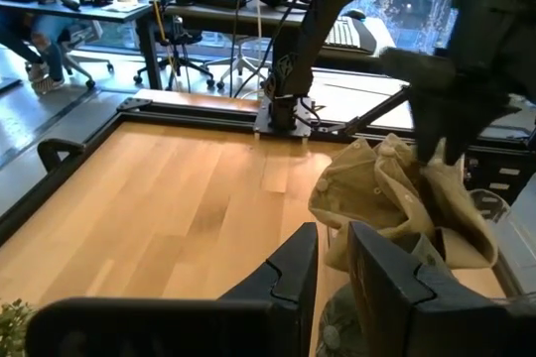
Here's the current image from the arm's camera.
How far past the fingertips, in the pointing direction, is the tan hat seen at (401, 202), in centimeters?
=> roughly 17.6 cm
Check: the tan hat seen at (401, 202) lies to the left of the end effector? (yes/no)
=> no
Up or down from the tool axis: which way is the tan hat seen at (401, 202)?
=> down
